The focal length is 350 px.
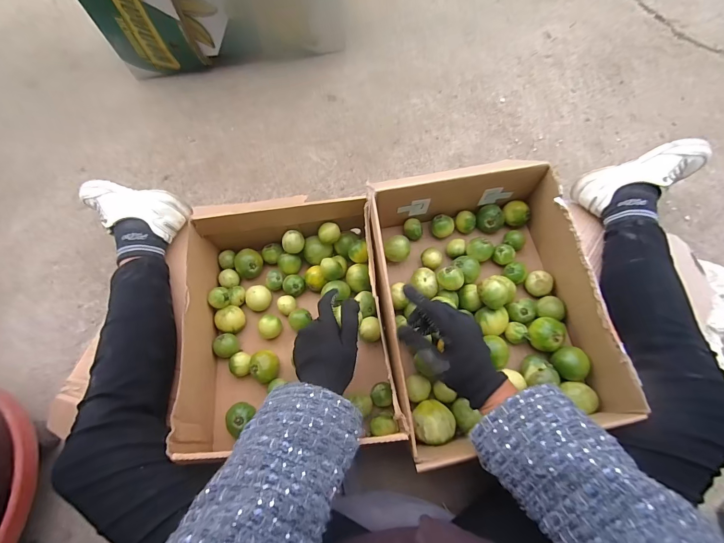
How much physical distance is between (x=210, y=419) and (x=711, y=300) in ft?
2.61

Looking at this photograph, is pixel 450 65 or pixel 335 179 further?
pixel 450 65

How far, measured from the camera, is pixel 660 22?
98.0cm

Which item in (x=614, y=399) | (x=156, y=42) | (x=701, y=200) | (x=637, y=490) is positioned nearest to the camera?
(x=637, y=490)

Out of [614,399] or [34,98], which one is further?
[34,98]

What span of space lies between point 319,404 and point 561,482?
23.6cm

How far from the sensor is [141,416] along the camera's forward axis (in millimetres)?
441

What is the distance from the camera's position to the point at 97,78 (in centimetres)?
96.4

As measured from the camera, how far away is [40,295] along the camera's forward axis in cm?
70.9

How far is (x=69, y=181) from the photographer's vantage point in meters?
0.82

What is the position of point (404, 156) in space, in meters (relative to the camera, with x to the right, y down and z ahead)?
(0.099, -0.264, 0.813)

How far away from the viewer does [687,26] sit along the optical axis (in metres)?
0.98

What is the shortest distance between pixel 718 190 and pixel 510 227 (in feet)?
1.80

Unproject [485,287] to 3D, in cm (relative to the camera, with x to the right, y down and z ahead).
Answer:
(17.3, 2.2, 49.6)

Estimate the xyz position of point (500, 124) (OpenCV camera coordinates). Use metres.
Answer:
(0.334, -0.352, 0.850)

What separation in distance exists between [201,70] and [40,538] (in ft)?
3.34

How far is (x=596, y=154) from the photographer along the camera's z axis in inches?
31.80

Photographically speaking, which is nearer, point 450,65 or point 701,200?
point 701,200

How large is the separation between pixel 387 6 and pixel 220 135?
0.64 metres

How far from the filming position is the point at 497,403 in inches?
15.17

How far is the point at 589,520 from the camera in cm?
30.1

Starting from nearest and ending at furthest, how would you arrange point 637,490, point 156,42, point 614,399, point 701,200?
point 637,490 → point 614,399 → point 701,200 → point 156,42

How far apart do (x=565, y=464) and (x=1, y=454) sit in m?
0.71
